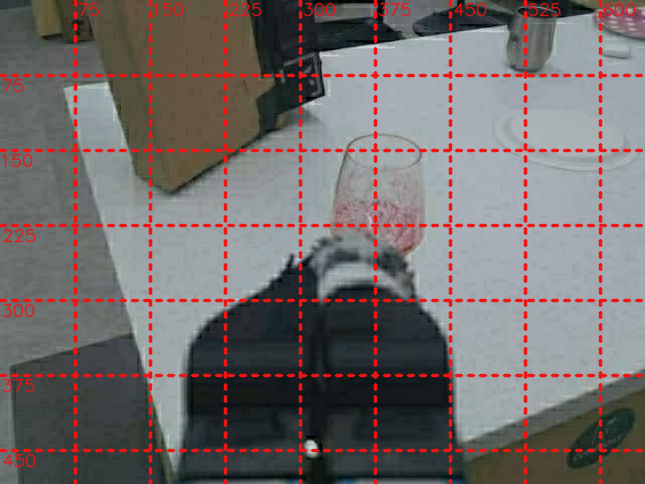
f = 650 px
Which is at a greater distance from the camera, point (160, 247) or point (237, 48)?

point (237, 48)

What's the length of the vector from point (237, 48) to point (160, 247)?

0.305 meters

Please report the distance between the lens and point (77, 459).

1.501 meters

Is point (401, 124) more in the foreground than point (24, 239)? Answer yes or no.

yes

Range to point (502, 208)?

0.852 meters

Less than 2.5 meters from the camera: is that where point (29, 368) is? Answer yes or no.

yes

